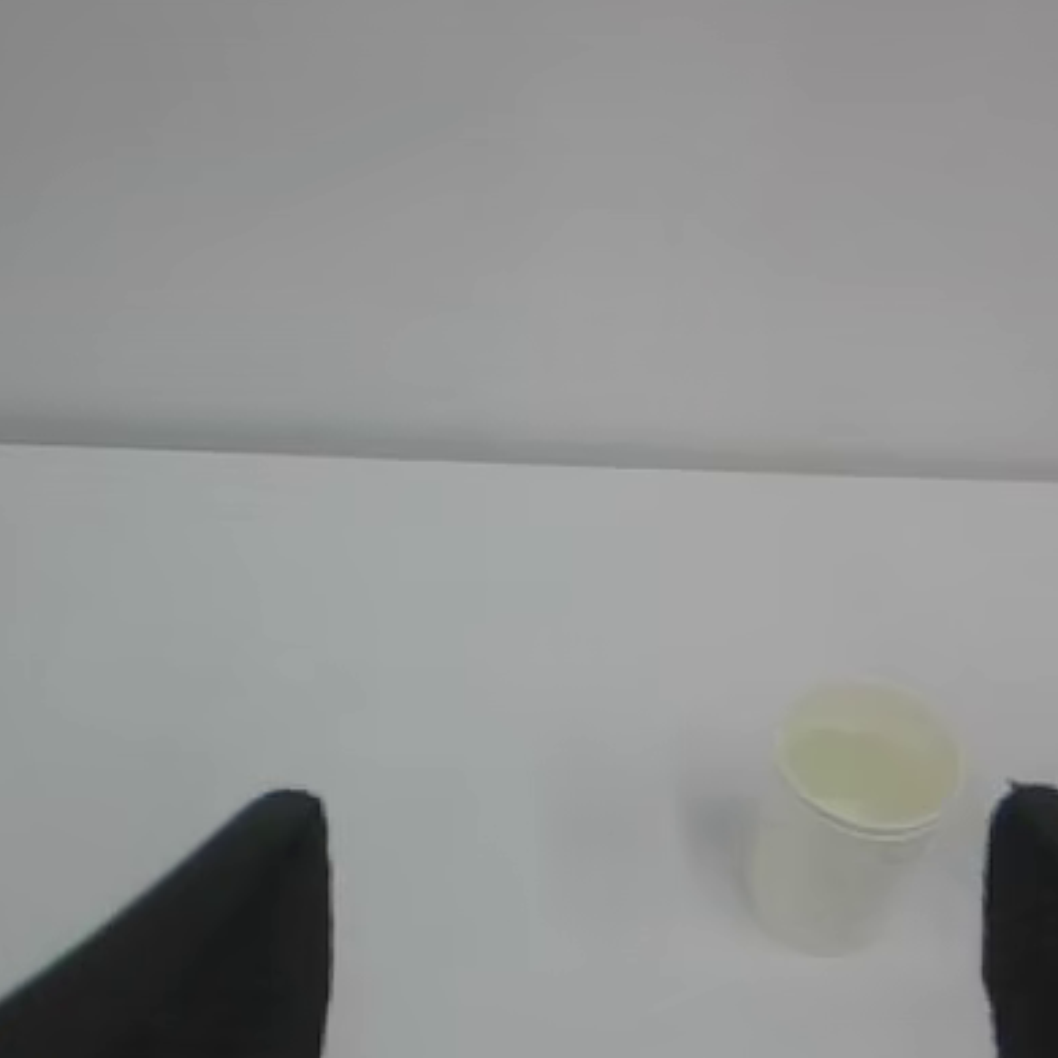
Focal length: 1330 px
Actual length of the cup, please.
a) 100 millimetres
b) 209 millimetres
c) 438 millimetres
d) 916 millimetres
a
